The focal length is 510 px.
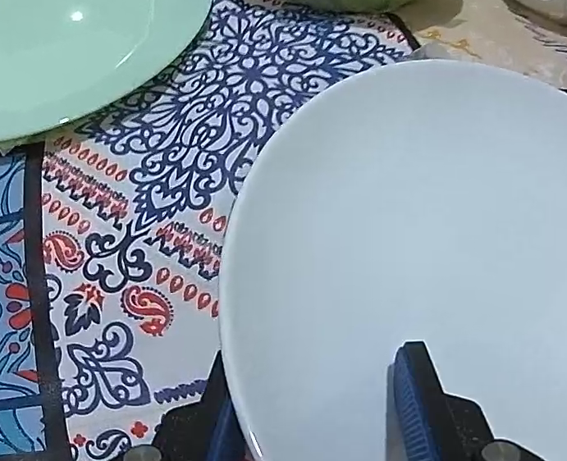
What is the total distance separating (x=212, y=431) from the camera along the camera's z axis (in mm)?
88

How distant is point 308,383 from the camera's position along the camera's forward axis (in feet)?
0.367

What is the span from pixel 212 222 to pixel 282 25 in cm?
10.2

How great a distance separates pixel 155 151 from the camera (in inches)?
7.29

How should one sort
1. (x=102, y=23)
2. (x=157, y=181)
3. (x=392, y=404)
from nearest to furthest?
(x=392, y=404), (x=157, y=181), (x=102, y=23)

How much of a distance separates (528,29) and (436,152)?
0.168 m

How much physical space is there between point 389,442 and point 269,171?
7.5 centimetres

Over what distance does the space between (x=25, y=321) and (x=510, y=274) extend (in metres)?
0.157

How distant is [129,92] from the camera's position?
8.06 inches

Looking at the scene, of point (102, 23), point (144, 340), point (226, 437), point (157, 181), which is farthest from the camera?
point (102, 23)

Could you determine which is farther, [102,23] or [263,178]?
[102,23]

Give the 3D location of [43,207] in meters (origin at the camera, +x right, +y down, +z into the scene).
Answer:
(-0.088, -0.008, 0.169)

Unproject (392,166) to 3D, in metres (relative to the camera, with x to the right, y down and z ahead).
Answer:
(0.033, -0.020, 0.150)

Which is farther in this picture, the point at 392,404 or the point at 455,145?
the point at 455,145

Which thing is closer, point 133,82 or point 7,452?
point 7,452

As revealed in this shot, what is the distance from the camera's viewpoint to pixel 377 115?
6.04 inches

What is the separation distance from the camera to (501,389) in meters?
0.126

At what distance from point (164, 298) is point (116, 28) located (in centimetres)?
14.2

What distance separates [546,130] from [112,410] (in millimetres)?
180

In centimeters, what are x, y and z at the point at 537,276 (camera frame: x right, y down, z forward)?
(8.1, 1.5, 14.7)

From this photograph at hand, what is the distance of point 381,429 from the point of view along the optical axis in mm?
112

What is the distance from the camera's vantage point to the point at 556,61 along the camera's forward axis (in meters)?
0.232

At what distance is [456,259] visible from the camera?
0.473 feet
